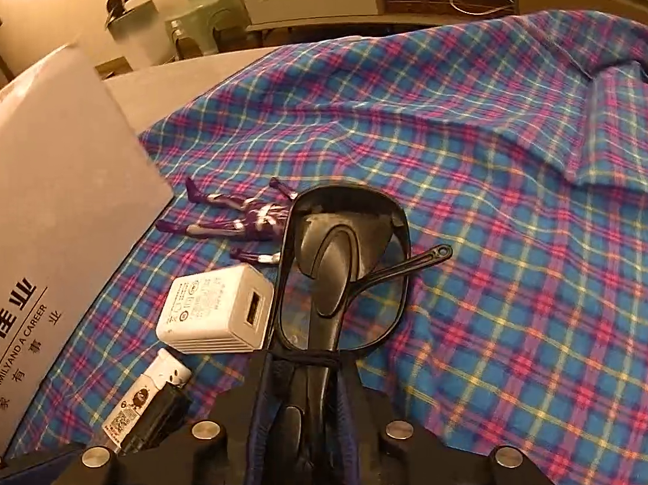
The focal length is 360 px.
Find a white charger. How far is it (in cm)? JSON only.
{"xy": [213, 313], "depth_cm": 12.5}
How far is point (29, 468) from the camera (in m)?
0.103
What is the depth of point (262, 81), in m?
0.232
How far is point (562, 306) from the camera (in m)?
0.116
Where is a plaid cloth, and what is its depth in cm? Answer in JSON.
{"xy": [591, 171], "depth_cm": 13.2}
